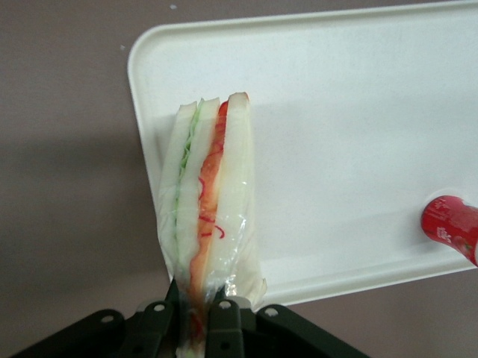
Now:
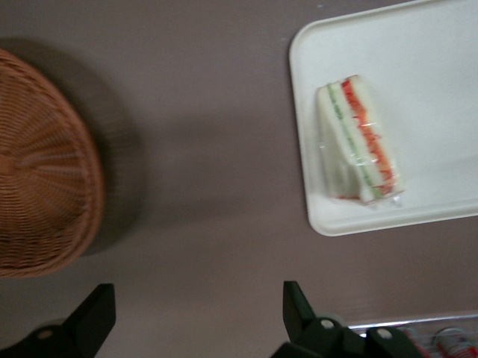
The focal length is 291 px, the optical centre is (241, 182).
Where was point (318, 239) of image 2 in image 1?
hidden
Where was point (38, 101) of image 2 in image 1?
out of view
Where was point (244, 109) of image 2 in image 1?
[68, 144]
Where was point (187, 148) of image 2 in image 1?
out of view
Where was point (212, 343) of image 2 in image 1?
out of view
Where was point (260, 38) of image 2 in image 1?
[85, 42]
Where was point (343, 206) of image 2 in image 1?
hidden
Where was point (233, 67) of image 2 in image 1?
[45, 81]
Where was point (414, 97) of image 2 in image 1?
[305, 139]
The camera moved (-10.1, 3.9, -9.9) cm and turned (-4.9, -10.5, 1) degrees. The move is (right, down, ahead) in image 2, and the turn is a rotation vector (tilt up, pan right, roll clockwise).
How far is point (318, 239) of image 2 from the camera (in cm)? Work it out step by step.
Same point in image 1: hidden, so can't triangulate
Estimated depth ≈ 41.2 cm
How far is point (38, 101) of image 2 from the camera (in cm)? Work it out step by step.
Same point in image 1: out of view, so can't triangulate
Estimated depth ≈ 34.1 cm
